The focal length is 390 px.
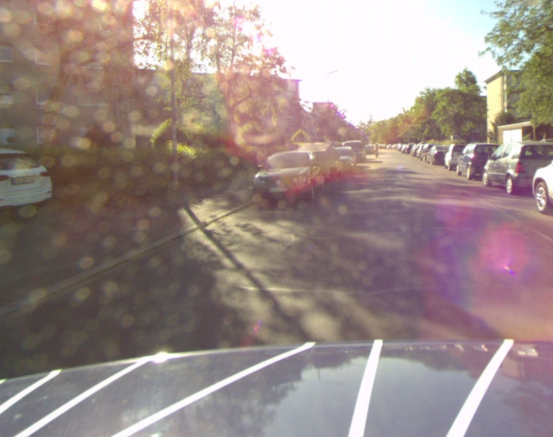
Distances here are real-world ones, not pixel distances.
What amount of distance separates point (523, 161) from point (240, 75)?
2730cm

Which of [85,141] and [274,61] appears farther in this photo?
[274,61]

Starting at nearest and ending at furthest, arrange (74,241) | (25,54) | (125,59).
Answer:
(74,241) < (125,59) < (25,54)

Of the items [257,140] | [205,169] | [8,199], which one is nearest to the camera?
[8,199]

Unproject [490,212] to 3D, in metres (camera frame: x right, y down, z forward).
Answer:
(4.90, -0.05, 8.07)

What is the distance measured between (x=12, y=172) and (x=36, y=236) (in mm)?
1534

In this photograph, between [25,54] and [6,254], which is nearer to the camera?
[6,254]

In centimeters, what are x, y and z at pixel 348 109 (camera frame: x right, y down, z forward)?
(1418, -2077, 7183)

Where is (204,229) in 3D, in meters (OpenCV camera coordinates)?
(-1.34, 0.16, 8.97)

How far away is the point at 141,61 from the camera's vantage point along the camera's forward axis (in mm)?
14459

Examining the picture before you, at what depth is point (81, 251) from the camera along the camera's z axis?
7755 millimetres

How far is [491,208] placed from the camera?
8541 mm

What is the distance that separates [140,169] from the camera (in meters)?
11.8

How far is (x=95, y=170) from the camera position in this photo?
11.5 m

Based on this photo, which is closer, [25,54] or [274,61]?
[25,54]

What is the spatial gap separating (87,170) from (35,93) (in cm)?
2236

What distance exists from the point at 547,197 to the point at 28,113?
105ft

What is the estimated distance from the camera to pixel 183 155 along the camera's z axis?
13882 millimetres

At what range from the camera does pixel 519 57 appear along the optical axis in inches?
606

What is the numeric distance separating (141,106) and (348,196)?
7664mm

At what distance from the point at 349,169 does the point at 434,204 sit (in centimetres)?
1142

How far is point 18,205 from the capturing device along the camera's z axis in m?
9.27

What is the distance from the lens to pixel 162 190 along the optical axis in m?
13.1
